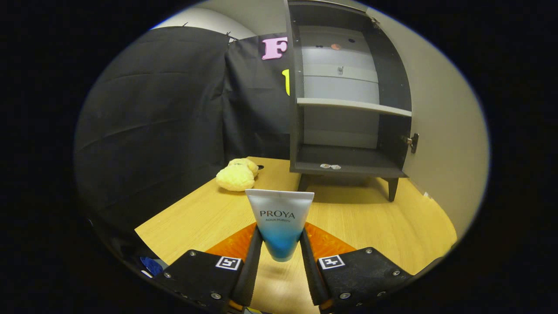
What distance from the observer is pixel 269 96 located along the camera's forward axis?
818mm

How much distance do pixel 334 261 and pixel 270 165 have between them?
0.631 metres

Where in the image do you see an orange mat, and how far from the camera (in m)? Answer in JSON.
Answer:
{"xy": [322, 242], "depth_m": 0.096}

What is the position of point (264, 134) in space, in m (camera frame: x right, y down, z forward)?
(-0.116, -0.202, 0.889)

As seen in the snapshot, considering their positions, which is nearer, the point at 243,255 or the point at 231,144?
the point at 243,255

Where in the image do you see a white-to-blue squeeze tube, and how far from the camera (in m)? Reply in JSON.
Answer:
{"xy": [280, 222], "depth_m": 0.107}

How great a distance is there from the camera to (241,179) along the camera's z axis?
43.3cm

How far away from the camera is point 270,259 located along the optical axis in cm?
21.6

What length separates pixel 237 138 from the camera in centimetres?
93.4

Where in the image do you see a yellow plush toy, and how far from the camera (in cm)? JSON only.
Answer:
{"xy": [237, 175], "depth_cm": 43.6}

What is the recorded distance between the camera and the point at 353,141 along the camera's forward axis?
0.540 metres

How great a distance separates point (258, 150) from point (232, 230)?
2.294 feet

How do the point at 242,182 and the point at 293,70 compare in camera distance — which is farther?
the point at 242,182

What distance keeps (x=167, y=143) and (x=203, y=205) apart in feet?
1.775

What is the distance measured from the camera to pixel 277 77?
0.802 metres

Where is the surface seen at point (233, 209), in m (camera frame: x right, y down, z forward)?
(-0.141, 0.152, 0.371)

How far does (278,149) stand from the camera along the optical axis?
0.897 metres

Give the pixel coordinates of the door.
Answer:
[440,131]

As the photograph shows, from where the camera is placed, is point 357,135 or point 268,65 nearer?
point 357,135

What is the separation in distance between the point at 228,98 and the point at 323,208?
38.17 inches

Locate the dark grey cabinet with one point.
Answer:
(348,100)

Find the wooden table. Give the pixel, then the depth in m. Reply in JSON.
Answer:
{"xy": [383, 222], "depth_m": 0.275}

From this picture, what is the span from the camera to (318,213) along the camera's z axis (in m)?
0.351
